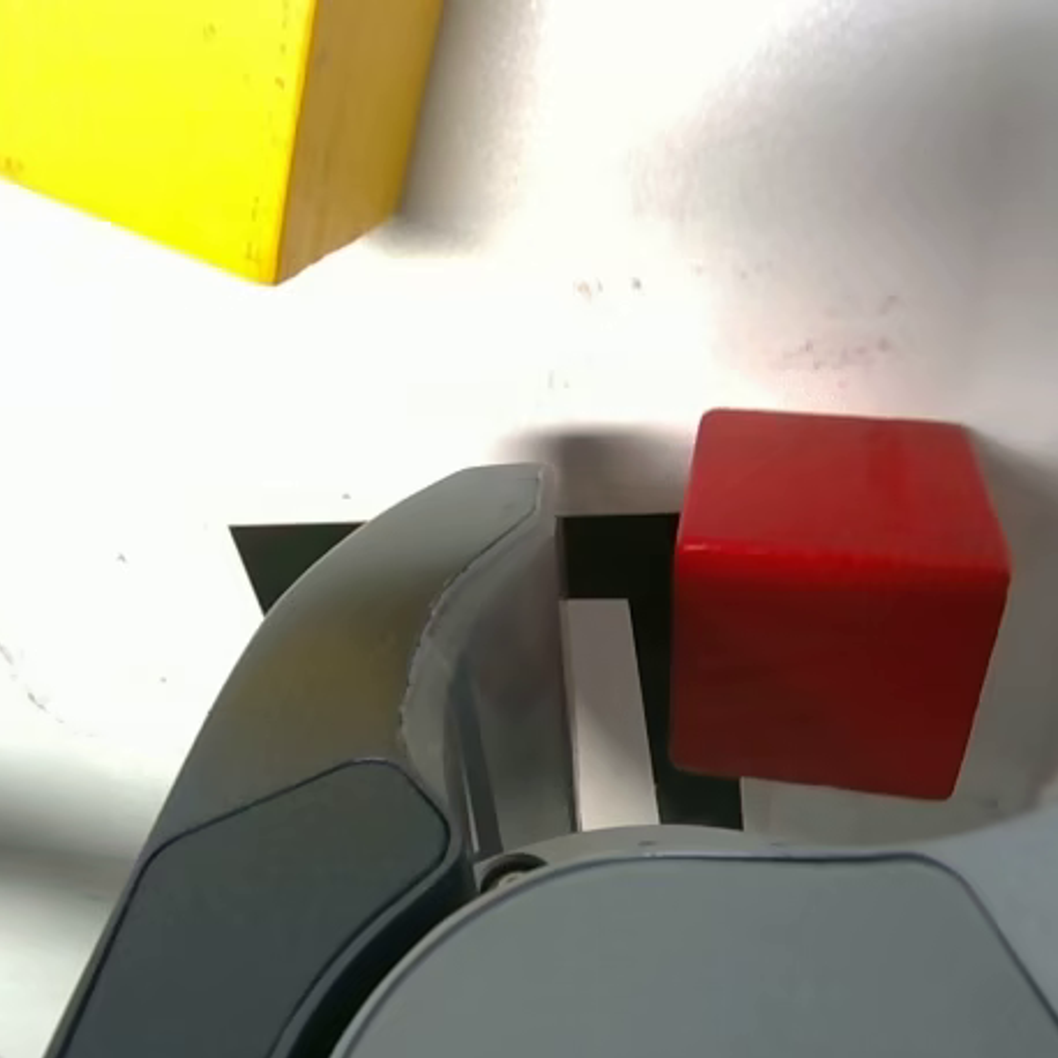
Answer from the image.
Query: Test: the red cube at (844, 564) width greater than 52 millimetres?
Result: no
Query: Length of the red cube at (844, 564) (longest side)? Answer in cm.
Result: 5.4 centimetres
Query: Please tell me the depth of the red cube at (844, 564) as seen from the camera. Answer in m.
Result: 0.106 metres
